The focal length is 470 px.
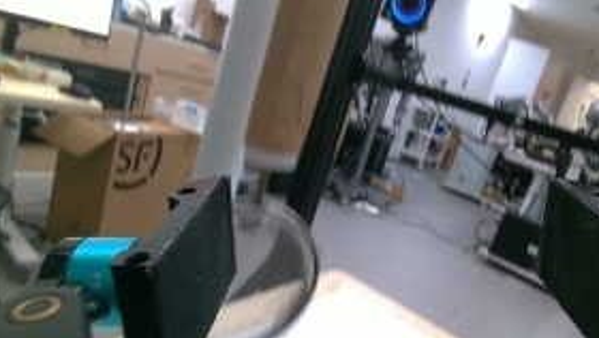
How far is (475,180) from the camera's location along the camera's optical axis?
487.5 centimetres

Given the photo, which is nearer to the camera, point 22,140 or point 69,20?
point 69,20

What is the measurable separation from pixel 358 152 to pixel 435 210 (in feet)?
2.824

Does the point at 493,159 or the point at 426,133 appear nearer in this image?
the point at 493,159

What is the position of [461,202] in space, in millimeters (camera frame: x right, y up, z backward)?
(1683, -344, -4689)

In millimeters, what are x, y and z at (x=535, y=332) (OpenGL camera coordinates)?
(1249, -865, -2311)

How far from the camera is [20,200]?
2.141 metres

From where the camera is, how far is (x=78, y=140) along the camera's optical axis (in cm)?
167.3

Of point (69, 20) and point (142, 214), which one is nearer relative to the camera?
point (69, 20)

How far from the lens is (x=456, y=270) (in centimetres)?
288.1

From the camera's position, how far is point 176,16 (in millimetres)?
3041

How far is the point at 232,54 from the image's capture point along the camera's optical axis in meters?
0.186

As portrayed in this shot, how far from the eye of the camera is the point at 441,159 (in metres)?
5.236

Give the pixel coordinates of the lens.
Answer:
[268,272]

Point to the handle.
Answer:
(300, 35)

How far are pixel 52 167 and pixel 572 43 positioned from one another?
16.976 feet

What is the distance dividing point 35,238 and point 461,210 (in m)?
3.508

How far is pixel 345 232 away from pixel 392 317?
2275 millimetres

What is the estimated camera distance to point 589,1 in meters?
4.854
